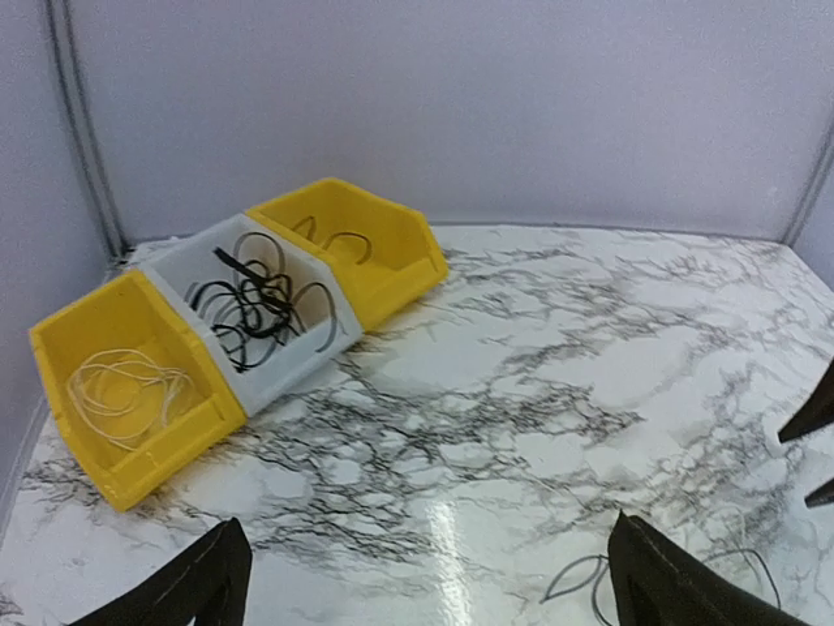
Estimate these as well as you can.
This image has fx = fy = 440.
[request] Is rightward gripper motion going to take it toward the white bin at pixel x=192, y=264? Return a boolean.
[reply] false
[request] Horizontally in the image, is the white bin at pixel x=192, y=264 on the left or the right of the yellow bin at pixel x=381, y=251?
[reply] left
